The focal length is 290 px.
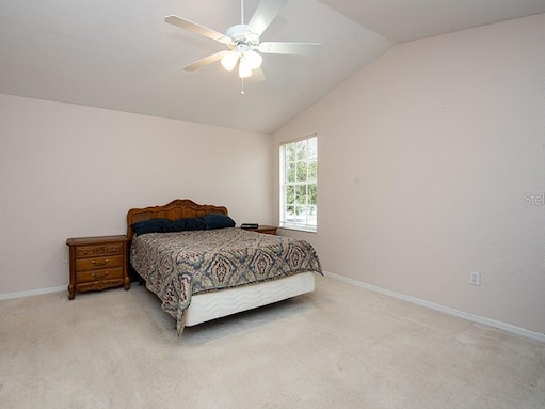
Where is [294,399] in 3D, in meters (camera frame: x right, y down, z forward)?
(0.13, 1.22, 1.87)

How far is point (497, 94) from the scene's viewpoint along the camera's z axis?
2985 millimetres

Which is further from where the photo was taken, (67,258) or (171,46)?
(67,258)

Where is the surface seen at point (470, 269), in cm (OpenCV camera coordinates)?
(200, 66, 322)

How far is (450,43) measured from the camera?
10.7 feet

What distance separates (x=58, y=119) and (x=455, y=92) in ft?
15.5

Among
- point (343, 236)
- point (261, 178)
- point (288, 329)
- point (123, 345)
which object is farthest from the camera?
point (261, 178)

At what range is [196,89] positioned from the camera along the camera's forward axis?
3.82 metres

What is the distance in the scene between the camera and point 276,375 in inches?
83.1

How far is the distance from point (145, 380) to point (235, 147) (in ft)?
13.1

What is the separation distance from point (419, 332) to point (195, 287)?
6.88ft

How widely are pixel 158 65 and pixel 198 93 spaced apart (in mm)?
763

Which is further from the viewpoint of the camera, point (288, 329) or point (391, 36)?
point (391, 36)

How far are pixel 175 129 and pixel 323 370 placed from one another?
3.87 m

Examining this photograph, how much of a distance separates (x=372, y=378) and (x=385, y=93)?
321 cm

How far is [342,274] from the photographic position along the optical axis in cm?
445

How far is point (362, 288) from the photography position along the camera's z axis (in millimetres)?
4107

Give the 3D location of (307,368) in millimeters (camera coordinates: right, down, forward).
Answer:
(245, 1202, 2205)

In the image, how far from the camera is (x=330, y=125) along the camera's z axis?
4573mm

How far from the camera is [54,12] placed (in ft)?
7.61

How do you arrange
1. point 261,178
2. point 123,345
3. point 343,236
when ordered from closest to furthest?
point 123,345, point 343,236, point 261,178

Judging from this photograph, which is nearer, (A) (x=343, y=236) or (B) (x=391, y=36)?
(B) (x=391, y=36)

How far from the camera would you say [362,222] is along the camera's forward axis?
4.20 metres
